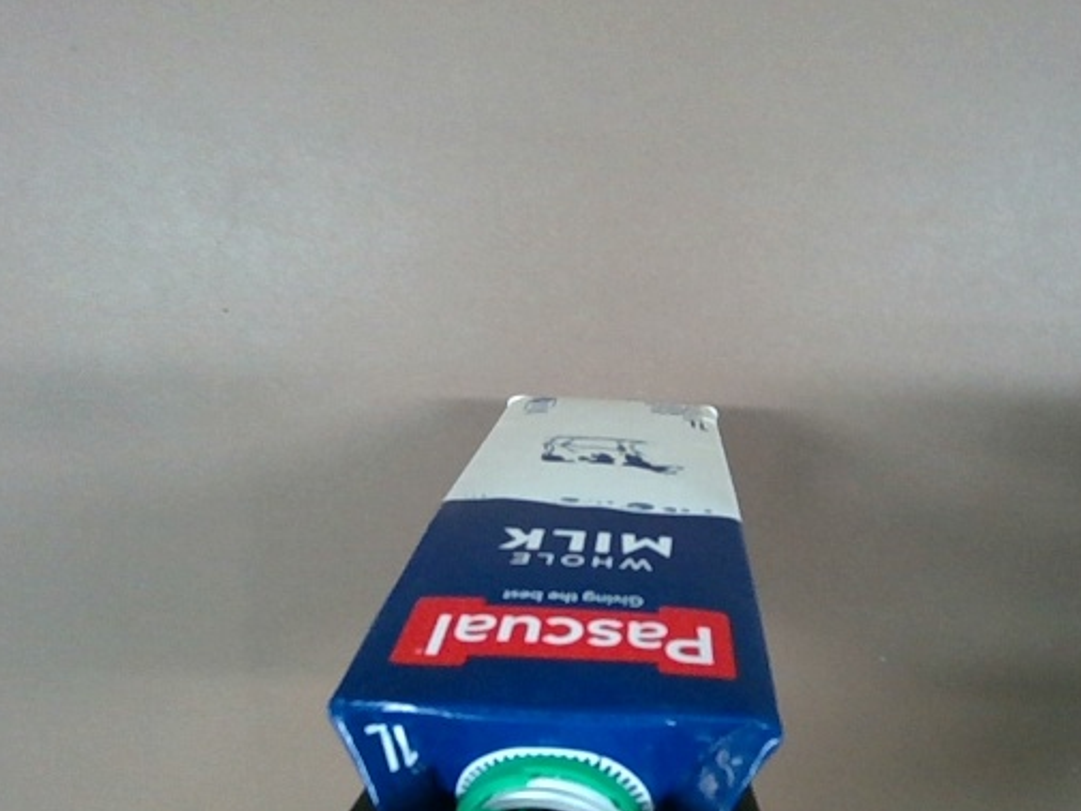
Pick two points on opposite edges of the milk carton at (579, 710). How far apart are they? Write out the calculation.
True span ≈ 6.6 cm
Opposite edges: (332, 710), (775, 710)
Apparent span = 775 - 332 = 443 px
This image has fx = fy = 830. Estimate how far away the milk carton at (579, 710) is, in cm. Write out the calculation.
Depth = focal length * true span / apparent span = 830 * 6.6 / 443 = 12.4 cm
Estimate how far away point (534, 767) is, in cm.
12.3
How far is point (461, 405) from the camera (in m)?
0.373
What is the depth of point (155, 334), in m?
0.366
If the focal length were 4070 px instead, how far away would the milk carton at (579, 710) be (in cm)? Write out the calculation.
Depth = focal length * true span / apparent span = 4070 * 6.6 / 443 = 60.6 cm
